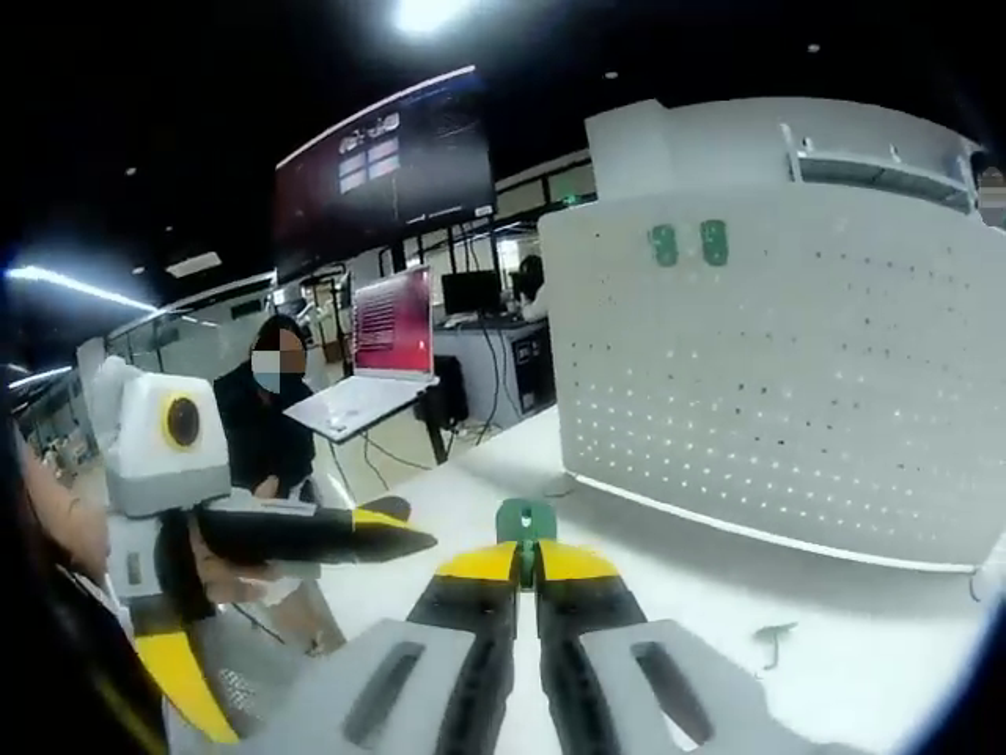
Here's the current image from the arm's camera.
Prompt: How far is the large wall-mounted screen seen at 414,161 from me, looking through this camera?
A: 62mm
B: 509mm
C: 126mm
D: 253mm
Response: B

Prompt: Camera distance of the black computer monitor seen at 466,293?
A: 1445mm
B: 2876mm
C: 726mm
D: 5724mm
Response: B

